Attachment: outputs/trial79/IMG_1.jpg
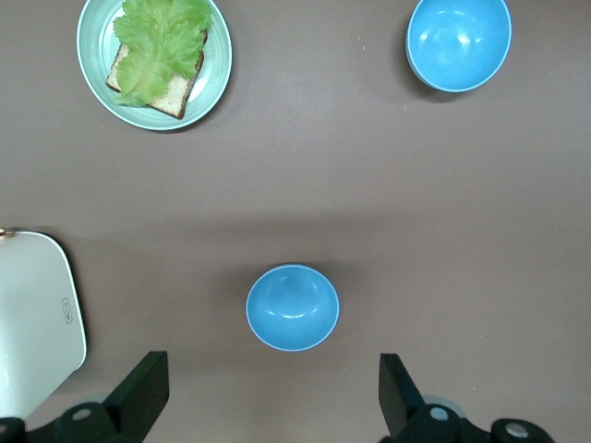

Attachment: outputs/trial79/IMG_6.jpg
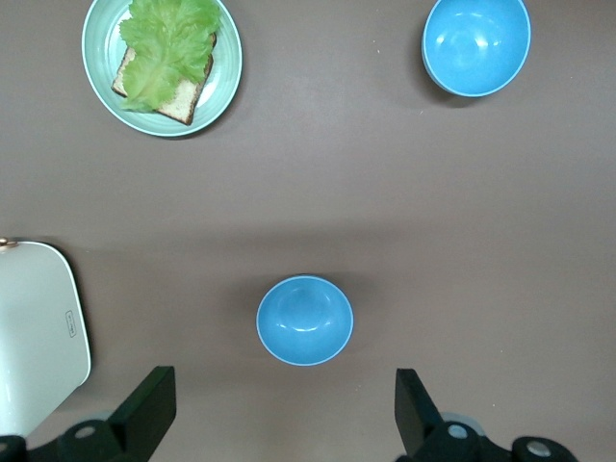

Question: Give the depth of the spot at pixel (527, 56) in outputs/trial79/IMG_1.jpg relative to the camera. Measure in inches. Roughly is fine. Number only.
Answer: 20

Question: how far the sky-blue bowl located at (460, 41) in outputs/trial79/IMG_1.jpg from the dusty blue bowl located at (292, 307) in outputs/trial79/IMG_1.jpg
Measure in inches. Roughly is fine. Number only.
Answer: 18

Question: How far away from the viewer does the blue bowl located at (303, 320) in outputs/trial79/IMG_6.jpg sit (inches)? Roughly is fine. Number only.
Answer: 22

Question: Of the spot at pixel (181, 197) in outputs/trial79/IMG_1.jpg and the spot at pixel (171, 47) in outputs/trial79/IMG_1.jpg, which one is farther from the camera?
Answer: spot at pixel (181, 197) in outputs/trial79/IMG_1.jpg

